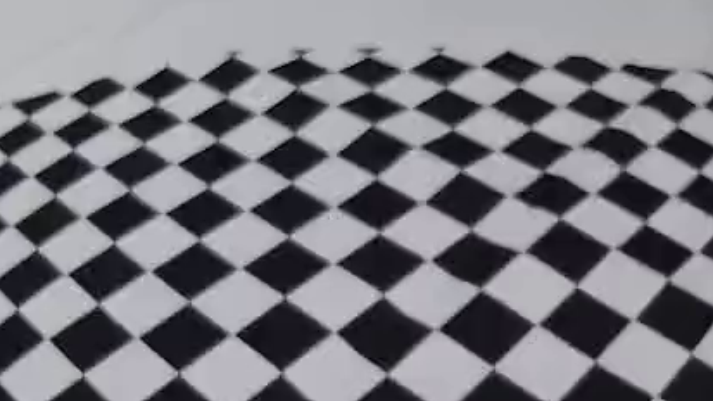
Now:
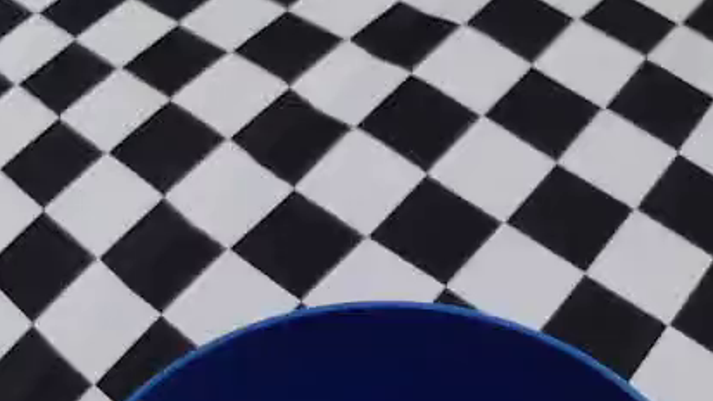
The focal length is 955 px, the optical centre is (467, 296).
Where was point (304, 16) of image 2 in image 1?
[305, 238]
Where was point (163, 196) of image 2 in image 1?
[185, 373]
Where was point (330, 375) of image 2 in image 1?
out of view
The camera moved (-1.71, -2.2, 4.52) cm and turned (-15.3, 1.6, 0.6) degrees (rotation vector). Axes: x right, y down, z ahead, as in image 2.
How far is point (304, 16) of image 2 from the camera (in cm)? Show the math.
Same point in image 1: (305, 238)
Lens distortion: too large to triangulate
Depth by eye ≈ 22.5 cm
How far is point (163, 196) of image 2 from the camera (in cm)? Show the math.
Same point in image 1: (185, 373)
Lens distortion: too large to triangulate
Depth by eye ≈ 19.5 cm
